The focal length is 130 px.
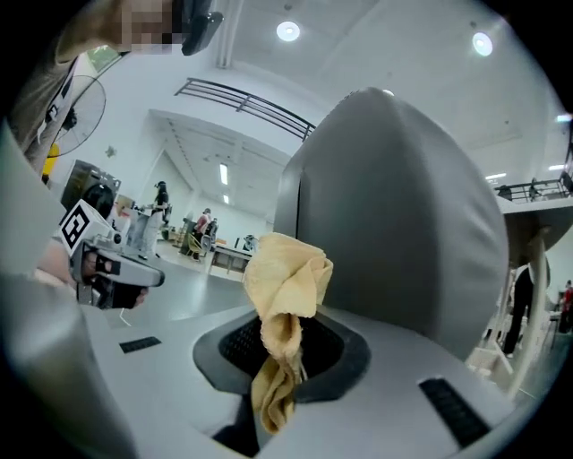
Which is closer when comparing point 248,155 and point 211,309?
point 211,309

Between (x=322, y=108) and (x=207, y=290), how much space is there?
498.3cm

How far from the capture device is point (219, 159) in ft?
10.435

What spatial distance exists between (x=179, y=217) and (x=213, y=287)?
578.9cm

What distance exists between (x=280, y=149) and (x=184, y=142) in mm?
2784

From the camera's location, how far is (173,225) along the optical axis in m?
4.878

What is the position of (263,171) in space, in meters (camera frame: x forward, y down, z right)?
(3.480, -1.658, -0.640)

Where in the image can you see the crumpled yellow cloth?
[285,274]

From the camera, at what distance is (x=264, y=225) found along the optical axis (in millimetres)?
7123

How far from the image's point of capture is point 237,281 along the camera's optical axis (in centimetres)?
196.1

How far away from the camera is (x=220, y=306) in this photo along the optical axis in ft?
3.333

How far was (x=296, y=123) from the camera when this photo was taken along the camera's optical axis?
2574mm

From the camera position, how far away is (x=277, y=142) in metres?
2.191

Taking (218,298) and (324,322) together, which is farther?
(218,298)

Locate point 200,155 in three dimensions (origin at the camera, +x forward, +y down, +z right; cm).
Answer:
(324.0, -224.5, -254.1)

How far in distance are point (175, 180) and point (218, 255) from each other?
4252mm

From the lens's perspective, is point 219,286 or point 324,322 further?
point 219,286

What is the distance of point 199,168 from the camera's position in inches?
159.66
